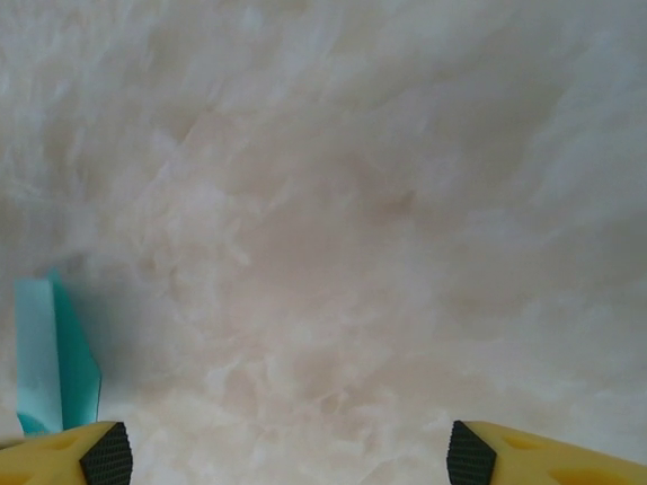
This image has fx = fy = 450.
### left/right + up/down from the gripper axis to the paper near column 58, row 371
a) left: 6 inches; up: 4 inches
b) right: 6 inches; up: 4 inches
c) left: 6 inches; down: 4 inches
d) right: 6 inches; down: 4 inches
c)

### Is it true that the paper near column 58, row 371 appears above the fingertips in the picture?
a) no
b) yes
b)

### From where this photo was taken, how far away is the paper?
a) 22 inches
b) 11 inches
b)

